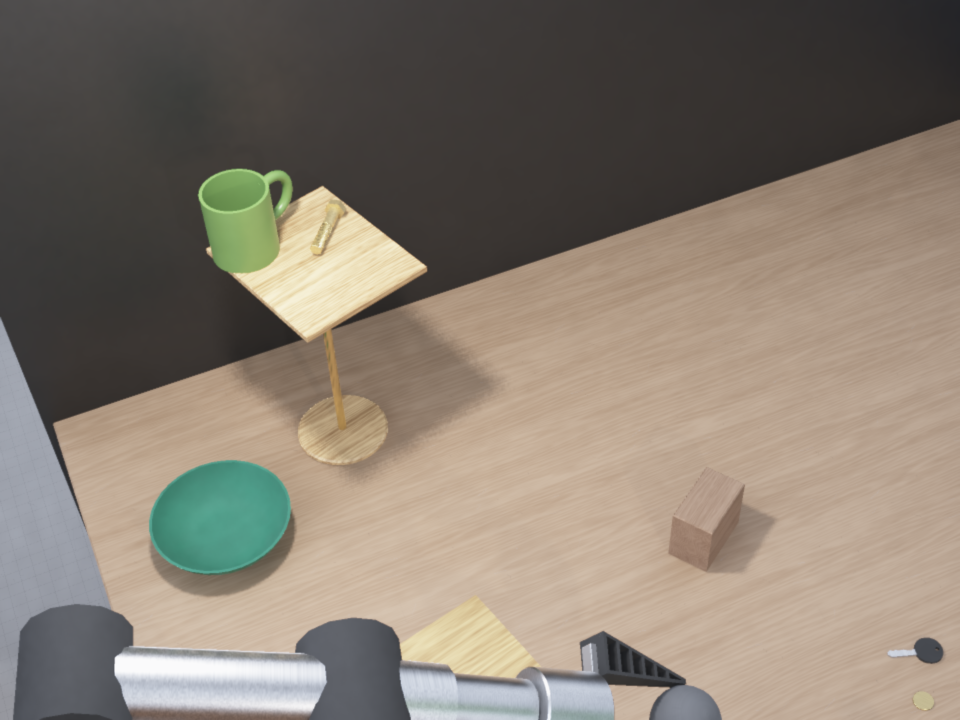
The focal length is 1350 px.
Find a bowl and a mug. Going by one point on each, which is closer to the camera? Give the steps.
Bowl: pixel (220, 517), depth: about 145.7 cm
Mug: pixel (247, 228), depth: about 129.8 cm
Depths: 129.8 < 145.7
Closer to the camera: mug
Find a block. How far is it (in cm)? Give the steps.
Pixel: (706, 519)
Edges: (680, 558), (731, 478)
Size in the image = sqrt((731 - 680)^2 + (558 - 478)^2) = 95 px
True size: about 9.8 cm
Depth = focal length * true size / size in the image = 1350 * 9.8 / 95 = 139.3 cm
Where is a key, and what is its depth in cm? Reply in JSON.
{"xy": [922, 651], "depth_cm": 131.7}
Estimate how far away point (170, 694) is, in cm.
90.9
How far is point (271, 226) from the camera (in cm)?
132.4
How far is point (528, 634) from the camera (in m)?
1.348
